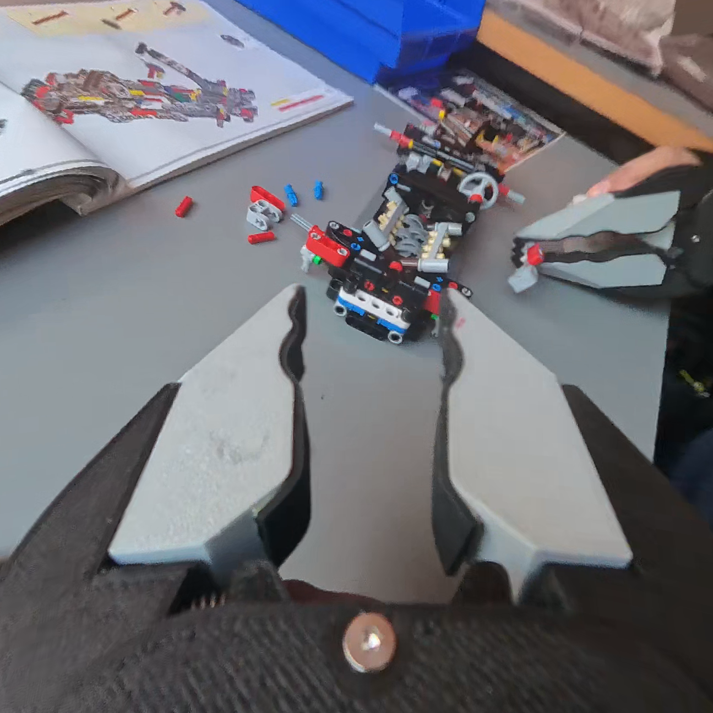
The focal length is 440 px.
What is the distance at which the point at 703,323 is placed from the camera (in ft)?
1.397

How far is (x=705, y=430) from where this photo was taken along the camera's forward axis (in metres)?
0.330

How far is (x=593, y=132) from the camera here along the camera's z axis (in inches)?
20.85

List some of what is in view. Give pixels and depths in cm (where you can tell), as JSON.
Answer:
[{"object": "instruction booklet", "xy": [46, 113]}, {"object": "half-built brick car chassis", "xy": [406, 256], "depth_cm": 23.9}, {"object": "grey counter", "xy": [75, 319], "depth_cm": 19.2}, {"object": "light grey connector", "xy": [262, 213], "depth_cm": 25.8}]

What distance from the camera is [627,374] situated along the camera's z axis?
0.280 m

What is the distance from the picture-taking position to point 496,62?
0.548 meters

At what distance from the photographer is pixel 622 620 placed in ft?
0.183

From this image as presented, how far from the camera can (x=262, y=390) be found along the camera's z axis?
0.093 meters

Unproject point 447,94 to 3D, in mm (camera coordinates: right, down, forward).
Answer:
(105, -299, 480)

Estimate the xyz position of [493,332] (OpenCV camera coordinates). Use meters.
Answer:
(0.034, -0.006, 0.107)

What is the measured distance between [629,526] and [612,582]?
0.40 inches

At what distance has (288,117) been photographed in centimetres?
33.4

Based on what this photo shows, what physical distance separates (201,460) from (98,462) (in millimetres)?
17
